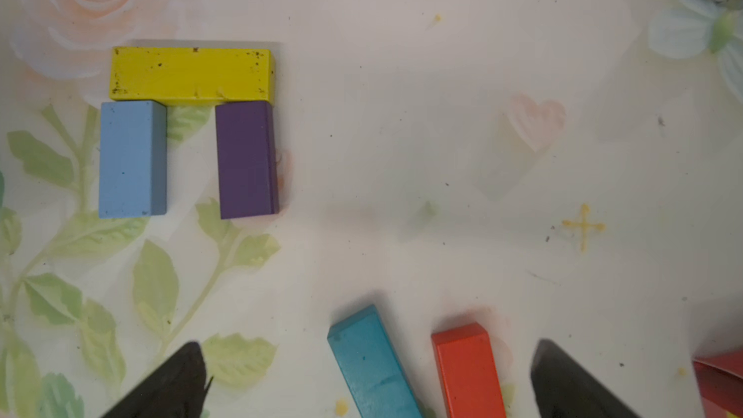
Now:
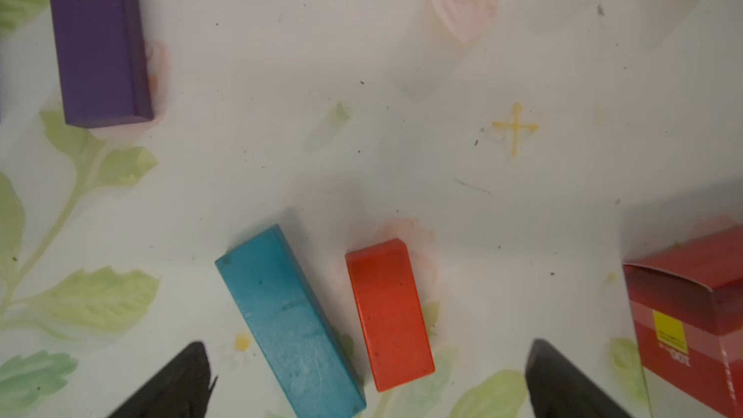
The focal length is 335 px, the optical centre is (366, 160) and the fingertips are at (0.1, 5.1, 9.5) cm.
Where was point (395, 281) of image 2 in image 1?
[476, 362]
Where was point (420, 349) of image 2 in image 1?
out of view
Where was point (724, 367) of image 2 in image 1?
out of view
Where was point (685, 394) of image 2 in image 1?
out of view
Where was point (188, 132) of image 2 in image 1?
[305, 223]
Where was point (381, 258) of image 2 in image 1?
[463, 340]
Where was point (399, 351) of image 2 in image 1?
out of view
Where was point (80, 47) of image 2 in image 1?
[235, 159]
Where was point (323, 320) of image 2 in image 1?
[413, 394]
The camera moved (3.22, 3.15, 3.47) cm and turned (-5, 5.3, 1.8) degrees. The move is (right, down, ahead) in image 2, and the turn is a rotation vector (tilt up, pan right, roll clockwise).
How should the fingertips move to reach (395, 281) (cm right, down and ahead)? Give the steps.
Match in image 1: (476, 362)
Lens distortion: small
Corrected for the turn = (476, 362) rotated by (5, -5.3, -1.8) degrees = (444, 317)
Shift in x = 444 − 395 = 49 px
Pixels from centre = 444 − 366 = 78 px
Depth = (focal length × move right − pixels from centre × move ahead) ÷ shift = (335 × 3.22 − 78 × 3.47) ÷ 49 = (1078.7 − 270.66) ÷ 49 = 808.04 ÷ 49 = 16.5 cm
Right of the camera ≈ 1.4 cm
Down from the camera ≈ 5.6 cm
Offset = (right, down, depth) − fingertips = (1.4, 5.6, 16.5) − (0.1, 5.1, 9.5) = (1.3, 0.5, 7.0) cm
Between the fingers? no
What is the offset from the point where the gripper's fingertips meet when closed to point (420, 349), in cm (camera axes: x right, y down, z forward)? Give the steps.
Match in image 1: out of view, so can't triangulate
Estimated depth ≈ 16.0 cm
Right of the camera ≈ 2.6 cm
Down from the camera ≈ 8.4 cm
Offset = (right, down, depth) − fingertips = (2.6, 8.4, 16.0) − (0.1, 5.1, 9.5) = (2.5, 3.3, 6.5) cm
Between the fingers? no
